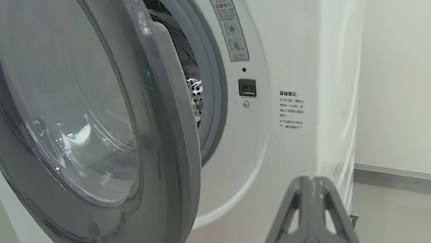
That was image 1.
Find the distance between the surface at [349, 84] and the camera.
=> Around 57.3 centimetres.
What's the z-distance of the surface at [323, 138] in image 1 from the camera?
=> 40.2 centimetres or so.
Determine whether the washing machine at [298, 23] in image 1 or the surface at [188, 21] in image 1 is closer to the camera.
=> The washing machine at [298, 23] in image 1 is in front.
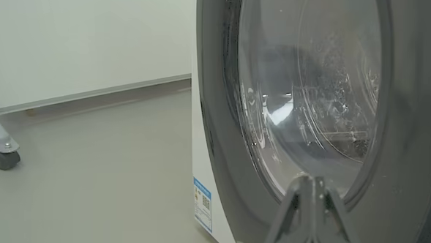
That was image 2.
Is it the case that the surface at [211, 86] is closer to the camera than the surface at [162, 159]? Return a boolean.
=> True
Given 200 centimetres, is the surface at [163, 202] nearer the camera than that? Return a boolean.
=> True
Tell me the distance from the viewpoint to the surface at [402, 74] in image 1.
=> It's roughly 83.3 centimetres from the lens.
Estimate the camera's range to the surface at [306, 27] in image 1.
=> 35.8 centimetres or so.
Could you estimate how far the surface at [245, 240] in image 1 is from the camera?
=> It's 49.3 centimetres away.
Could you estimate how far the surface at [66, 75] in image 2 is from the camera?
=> It's about 113.0 centimetres away.
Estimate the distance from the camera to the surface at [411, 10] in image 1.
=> Looks like 77.3 centimetres.
